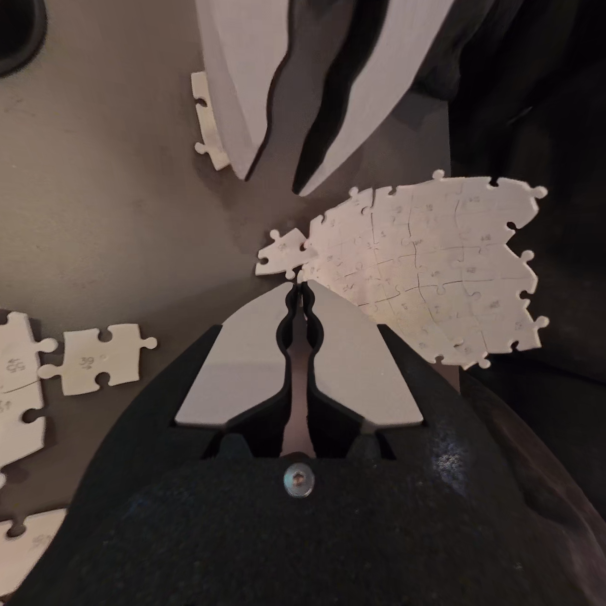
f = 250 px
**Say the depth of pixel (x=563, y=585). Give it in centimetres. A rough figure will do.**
4 cm.

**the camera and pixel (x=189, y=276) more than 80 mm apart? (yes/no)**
Yes.

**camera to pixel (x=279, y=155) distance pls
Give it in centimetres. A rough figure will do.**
17 cm.

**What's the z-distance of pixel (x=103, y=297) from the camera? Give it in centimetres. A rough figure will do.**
12 cm.

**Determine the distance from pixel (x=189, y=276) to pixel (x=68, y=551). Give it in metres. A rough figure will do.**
0.11 m.

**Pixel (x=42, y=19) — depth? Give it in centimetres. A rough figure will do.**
11 cm.

